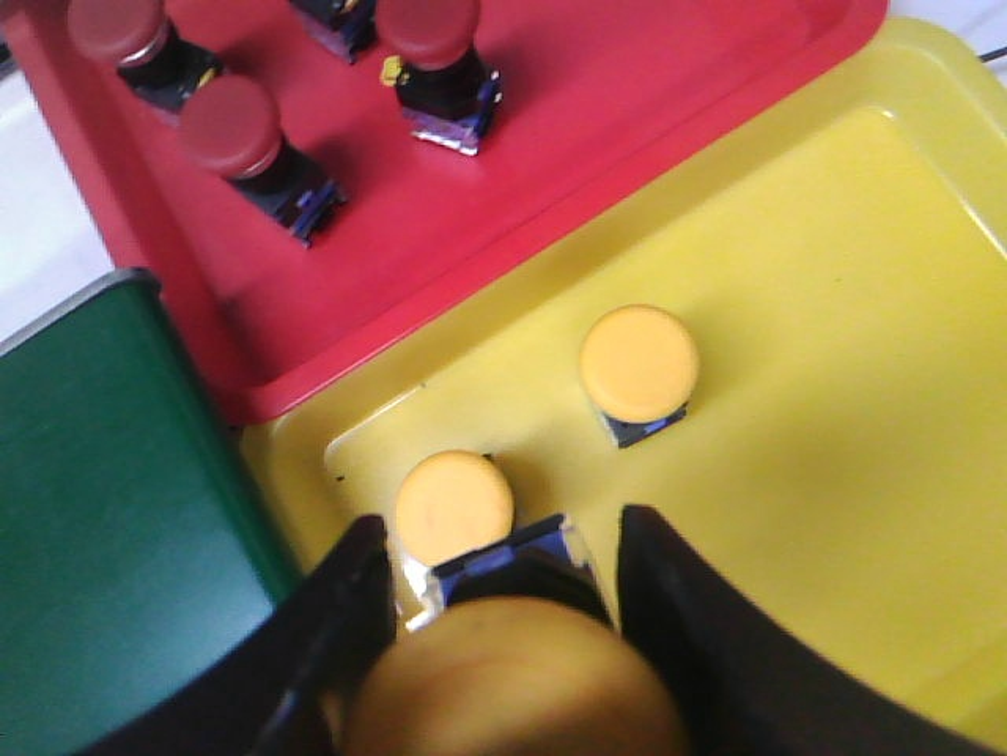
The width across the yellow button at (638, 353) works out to 3.7cm.
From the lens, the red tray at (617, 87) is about 35.3cm away.
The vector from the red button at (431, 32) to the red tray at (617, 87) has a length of 10.5cm.
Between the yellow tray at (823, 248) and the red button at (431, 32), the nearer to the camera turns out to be the red button.
